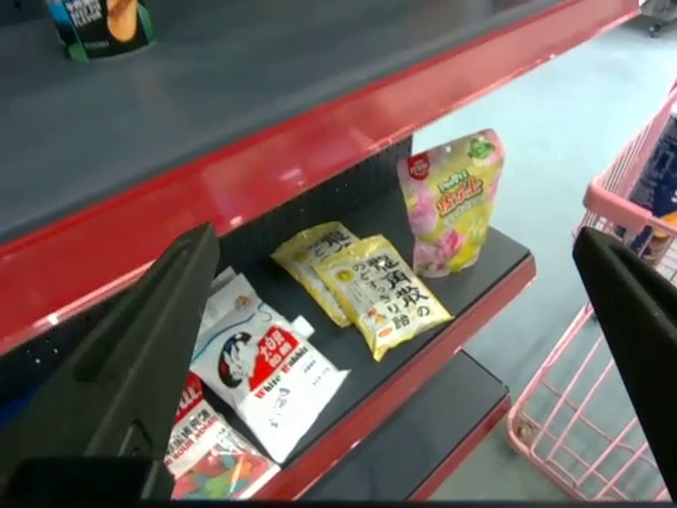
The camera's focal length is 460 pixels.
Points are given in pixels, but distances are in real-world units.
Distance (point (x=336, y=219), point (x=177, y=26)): 18 in
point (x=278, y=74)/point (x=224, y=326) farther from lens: point (x=224, y=326)
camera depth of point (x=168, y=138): 10 in
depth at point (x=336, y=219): 32 in
